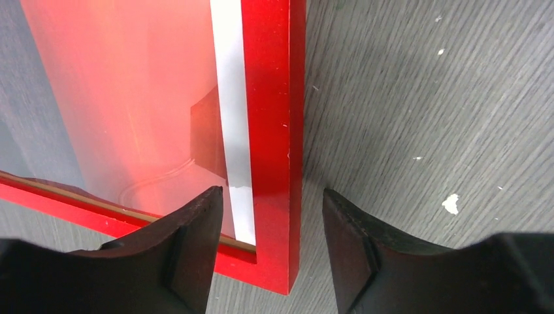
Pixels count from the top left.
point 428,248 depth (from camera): 6.9cm
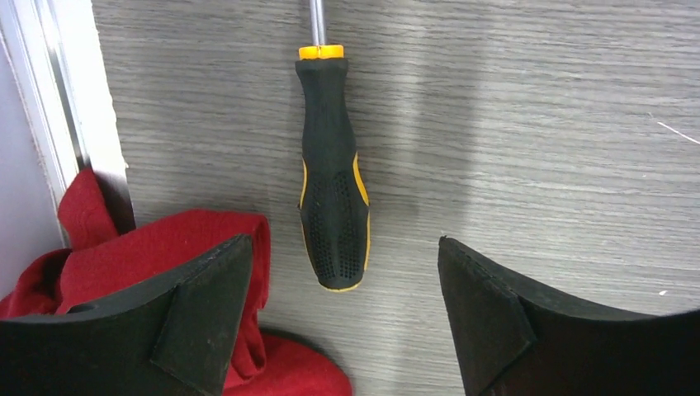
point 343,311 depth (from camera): 19.7cm
